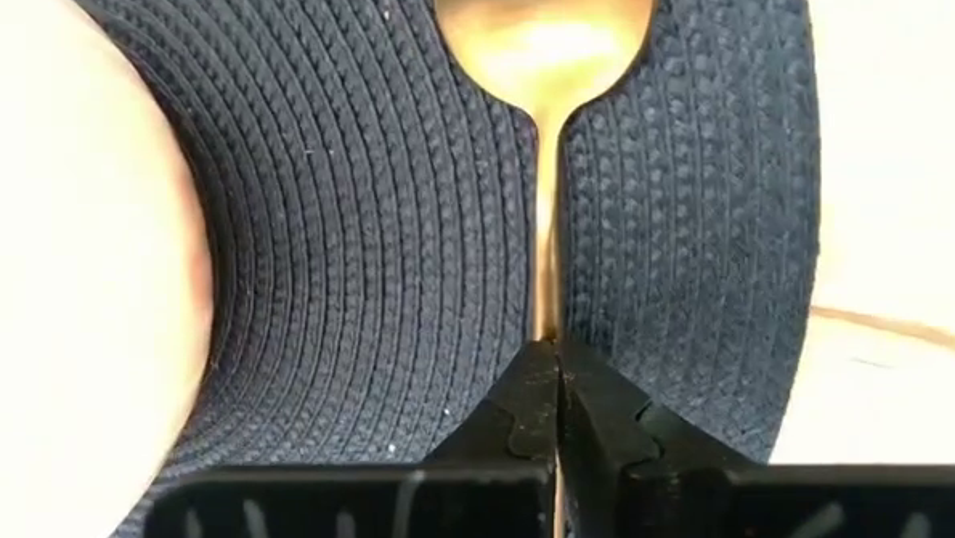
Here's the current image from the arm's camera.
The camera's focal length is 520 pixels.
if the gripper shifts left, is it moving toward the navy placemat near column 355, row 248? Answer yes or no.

Yes.

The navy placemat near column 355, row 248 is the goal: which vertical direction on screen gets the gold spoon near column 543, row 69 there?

Down.

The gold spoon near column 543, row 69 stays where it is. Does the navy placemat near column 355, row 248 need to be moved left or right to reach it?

Right.

